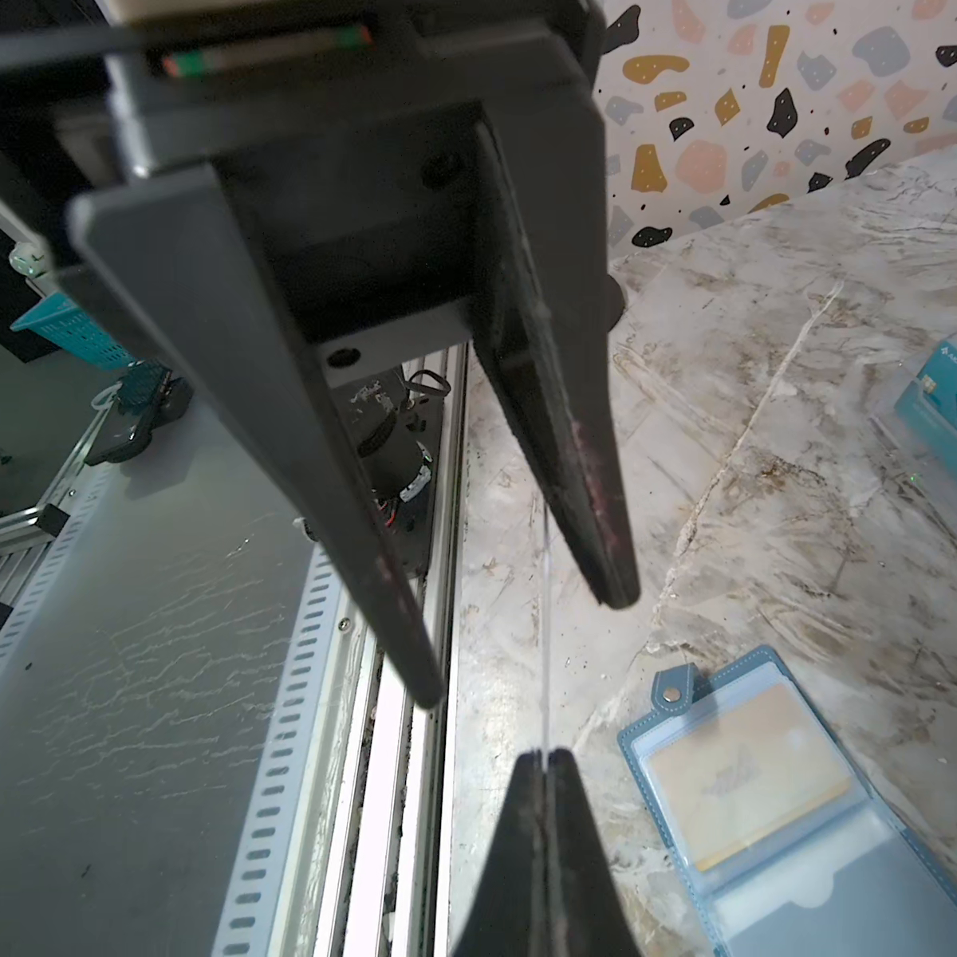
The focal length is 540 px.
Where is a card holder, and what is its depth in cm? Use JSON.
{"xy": [808, 872], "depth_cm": 24.8}
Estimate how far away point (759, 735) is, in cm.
28.7
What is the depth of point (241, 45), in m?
0.079
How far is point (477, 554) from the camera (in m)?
0.428
